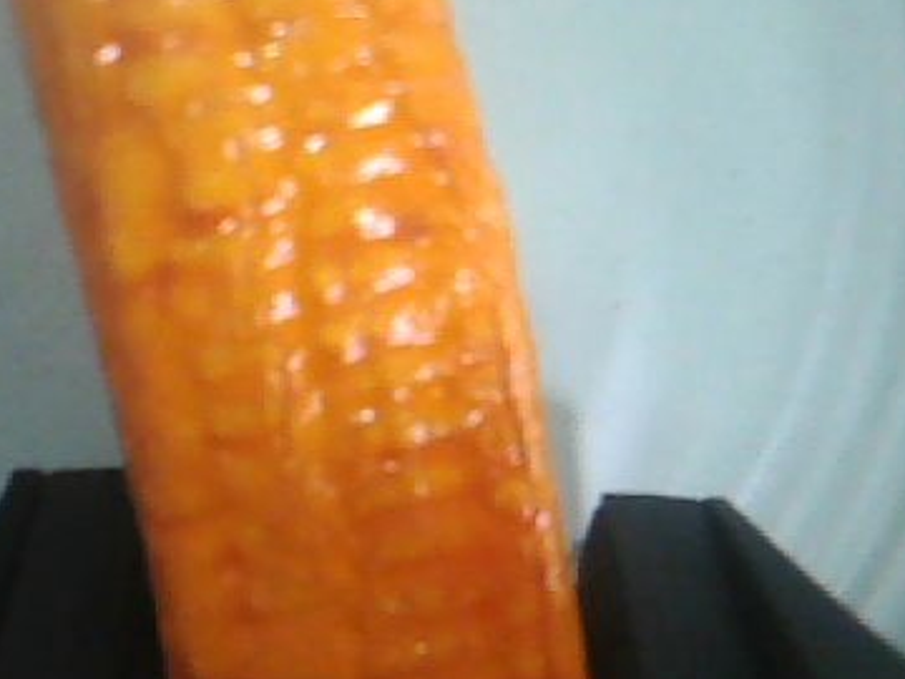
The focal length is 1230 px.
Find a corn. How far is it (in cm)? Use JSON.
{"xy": [275, 202], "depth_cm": 8.9}
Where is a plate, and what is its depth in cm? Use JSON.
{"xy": [830, 124], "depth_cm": 14.0}
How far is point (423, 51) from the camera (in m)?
0.094
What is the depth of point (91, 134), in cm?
8.9
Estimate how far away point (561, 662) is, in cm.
9.5
